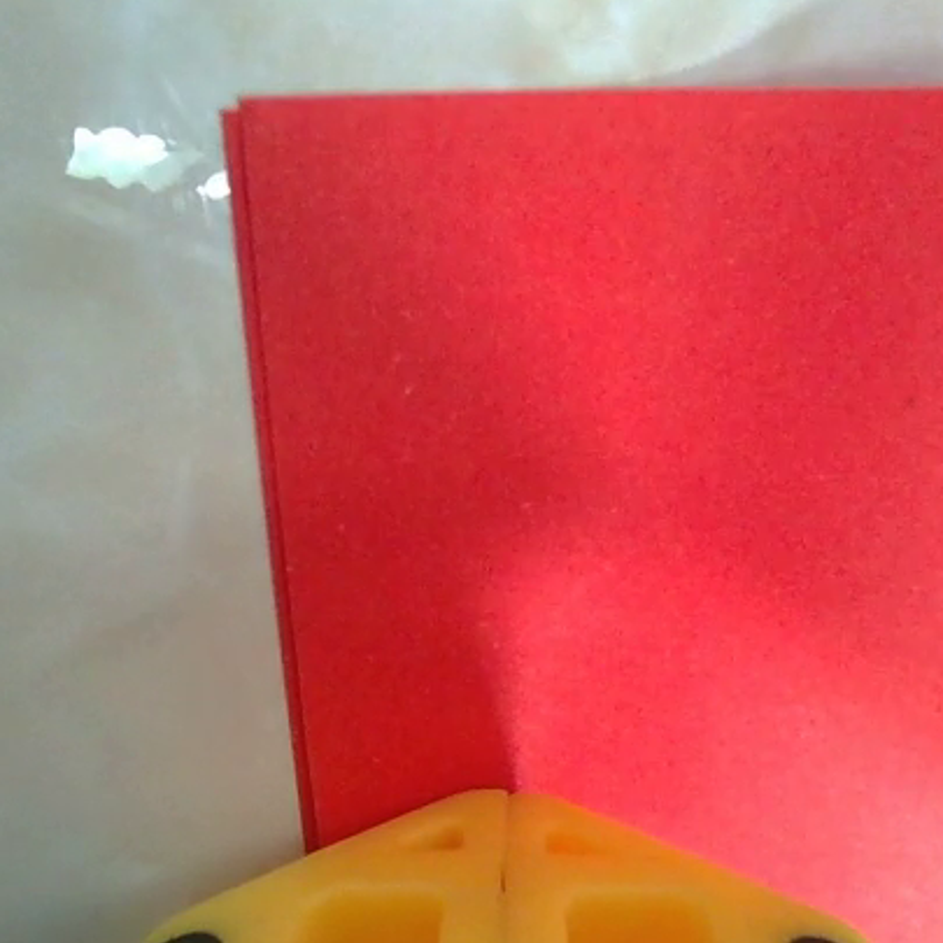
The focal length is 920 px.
[request] Gripper needs to go left or right to reach the red paper at (711, 431)? Answer in a sentence.
[reply] To grasp the red paper at (711, 431), the jaws have to slide right.
[request] How far to go forward till I'm level with the red paper at (711, 431), in centimeters? Answer in a sentence.
[reply] For the fingertips to be even with the red paper at (711, 431), the arm must advance 1.0 centimetres.
[request] What is the up/down distance the TCP must travel in the tool frame to align with the red paper at (711, 431), in centimeters? Answer in a sentence.
[reply] The tool-frame vertical offset from the gripper line to the red paper at (711, 431) comes out to 4.1 centimetres up.
